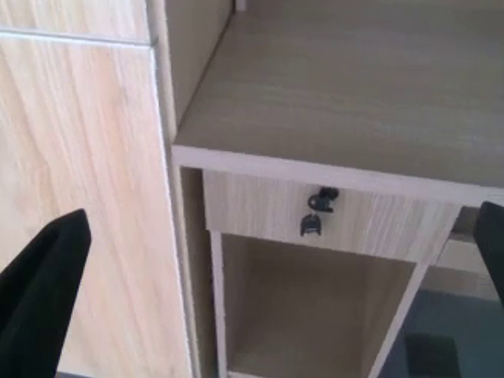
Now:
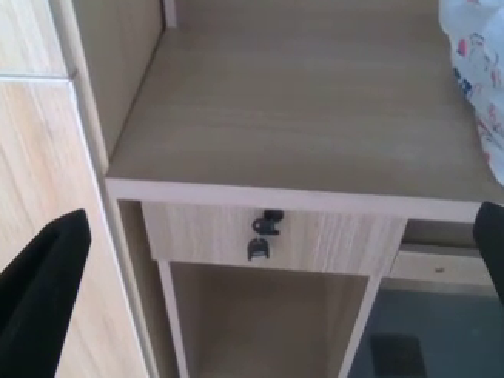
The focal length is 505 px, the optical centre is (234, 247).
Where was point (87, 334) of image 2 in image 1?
[135, 298]
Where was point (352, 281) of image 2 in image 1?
[398, 268]
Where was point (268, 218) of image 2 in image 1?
[324, 195]
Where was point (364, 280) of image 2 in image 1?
[411, 266]
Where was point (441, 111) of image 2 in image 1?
[503, 106]
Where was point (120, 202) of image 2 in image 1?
[183, 170]
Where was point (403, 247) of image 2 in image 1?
[452, 236]
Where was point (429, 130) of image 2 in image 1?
[489, 123]
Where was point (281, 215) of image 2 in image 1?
[336, 193]
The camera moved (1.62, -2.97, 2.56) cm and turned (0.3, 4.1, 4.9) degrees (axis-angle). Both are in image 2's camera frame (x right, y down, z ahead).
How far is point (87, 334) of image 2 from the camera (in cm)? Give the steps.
Match in image 1: (135, 298)
Lens distortion: small
Corrected for the turn = (135, 298) rotated by (-0.3, -4.1, -4.9) degrees = (102, 312)
Shift in y = 312 − 334 = -22 px
Pixels from centre = 312 − 247 = 65 px
Depth = (focal length × move down − pixels from centre × move ahead) / shift = (505 × (-2.97) − 65 × 2.56) / (-22) = (-1499.85 − 166.4) / (-22) = -1666.25 / (-22) = 75.7 cm
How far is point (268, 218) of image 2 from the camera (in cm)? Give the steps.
Match in image 1: (324, 195)
Lens distortion: small
Corrected for the turn = (324, 195) rotated by (-0.3, -4.1, -4.9) degrees = (283, 192)
Shift in y = 192 − 218 = -26 px
Pixels from centre = 192 − 247 = -55 px
Depth = (focal length × move down − pixels from centre × move ahead) / shift = (505 × (-2.97) − (-55) × 2.56) / (-26) = (-1499.85 − (-140.8)) / (-26) = -1359.05 / (-26) = 52.3 cm
